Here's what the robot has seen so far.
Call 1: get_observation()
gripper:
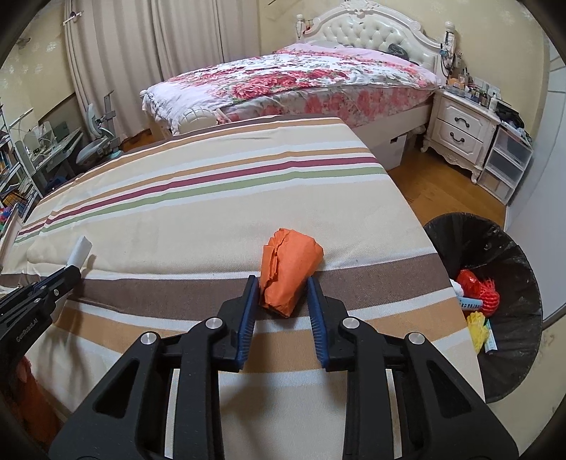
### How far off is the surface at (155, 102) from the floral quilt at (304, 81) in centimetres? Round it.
64 cm.

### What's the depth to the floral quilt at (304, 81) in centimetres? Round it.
58 cm.

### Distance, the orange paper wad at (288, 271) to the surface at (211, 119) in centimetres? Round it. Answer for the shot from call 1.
43 cm.

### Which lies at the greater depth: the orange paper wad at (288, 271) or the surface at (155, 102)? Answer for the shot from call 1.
The surface at (155, 102).

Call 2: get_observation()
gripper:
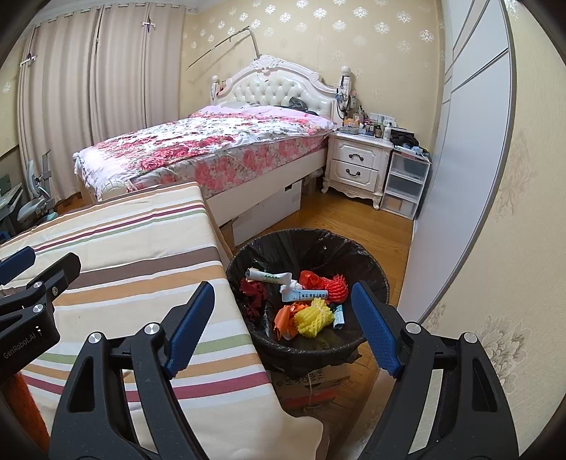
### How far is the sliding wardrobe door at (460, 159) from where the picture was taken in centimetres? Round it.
55 cm.

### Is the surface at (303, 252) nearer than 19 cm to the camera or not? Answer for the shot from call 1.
Yes.

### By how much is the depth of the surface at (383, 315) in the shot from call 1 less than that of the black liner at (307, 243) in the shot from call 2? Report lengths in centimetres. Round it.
35 cm.

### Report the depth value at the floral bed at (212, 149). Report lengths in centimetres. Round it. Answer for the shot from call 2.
84 cm.

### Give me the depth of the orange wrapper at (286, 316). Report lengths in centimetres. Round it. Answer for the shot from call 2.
34 cm.

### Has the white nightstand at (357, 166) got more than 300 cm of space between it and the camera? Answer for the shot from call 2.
No.

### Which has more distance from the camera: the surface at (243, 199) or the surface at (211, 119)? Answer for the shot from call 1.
The surface at (211, 119).

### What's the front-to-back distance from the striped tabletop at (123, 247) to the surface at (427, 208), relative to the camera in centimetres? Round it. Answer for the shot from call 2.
79 cm.

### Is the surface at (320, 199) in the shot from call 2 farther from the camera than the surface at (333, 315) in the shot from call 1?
Yes.

